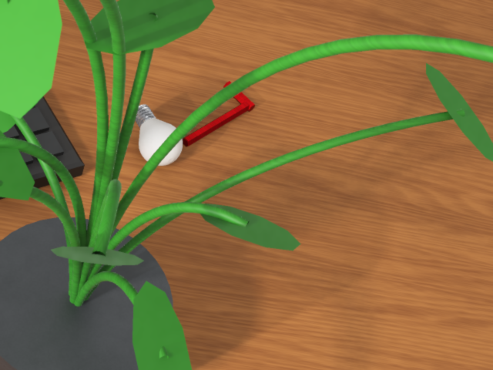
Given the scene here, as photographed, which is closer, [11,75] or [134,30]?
[11,75]

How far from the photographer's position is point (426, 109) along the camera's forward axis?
0.732 meters

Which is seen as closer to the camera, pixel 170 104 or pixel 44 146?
pixel 44 146

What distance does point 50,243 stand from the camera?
1.573 feet

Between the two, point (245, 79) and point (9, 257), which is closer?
point (245, 79)

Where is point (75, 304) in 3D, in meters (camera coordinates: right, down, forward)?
(-0.076, 0.053, 0.463)

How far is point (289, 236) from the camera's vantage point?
376 millimetres

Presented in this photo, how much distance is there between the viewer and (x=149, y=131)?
61.5 cm

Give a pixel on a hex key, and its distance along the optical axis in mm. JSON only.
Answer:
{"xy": [221, 119], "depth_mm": 661}

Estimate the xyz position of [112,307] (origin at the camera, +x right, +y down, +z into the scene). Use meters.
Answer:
(-0.060, 0.055, 0.469)

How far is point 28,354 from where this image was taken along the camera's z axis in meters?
0.443

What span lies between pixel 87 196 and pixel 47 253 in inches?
5.07

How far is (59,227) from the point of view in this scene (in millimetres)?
486

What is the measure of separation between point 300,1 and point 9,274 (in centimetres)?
37.6

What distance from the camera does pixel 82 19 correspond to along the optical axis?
0.303 metres

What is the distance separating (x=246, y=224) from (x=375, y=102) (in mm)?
356

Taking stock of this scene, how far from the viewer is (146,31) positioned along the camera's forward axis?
0.326 metres

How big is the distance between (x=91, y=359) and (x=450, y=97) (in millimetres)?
198
